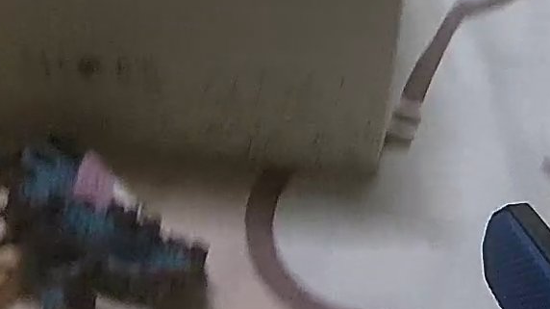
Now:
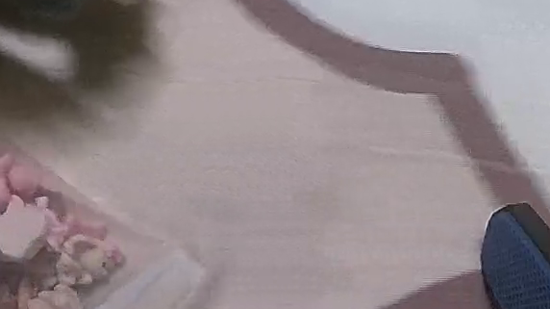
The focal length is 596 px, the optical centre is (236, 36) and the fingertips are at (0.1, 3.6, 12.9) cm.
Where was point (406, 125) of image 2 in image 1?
out of view
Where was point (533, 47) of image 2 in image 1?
[472, 306]
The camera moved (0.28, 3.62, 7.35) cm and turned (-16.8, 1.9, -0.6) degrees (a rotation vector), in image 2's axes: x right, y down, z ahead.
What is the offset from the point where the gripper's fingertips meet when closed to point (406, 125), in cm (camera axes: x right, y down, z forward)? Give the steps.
Same point in image 1: out of view, so can't triangulate
Estimated depth ≈ 12.5 cm
Right of the camera = (x − centre x) × depth / focal length = (406 − 236) × 12.5 / 596 = 3.6 cm
Down from the camera = (y − centre y) × depth / focal length = (125 − 36) × 12.5 / 596 = 1.9 cm
From the fingertips = (right, down, depth) − fingertips = (3.6, 1.9, 12.5) − (0.1, 3.6, 12.9) = (3.5, -1.7, -0.4) cm
Is that point where the fingertips would close? maybe
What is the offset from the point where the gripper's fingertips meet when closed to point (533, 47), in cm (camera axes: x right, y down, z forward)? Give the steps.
Same point in image 1: (472, 306)
Lens distortion: too large to triangulate
Estimated depth ≈ 13.6 cm
Right of the camera ≈ 7.4 cm
Down from the camera ≈ 0.3 cm
From the fingertips = (right, down, depth) − fingertips = (7.4, 0.3, 13.6) − (0.1, 3.6, 12.9) = (7.3, -3.3, 0.7) cm
Is that point where the fingertips would close? no
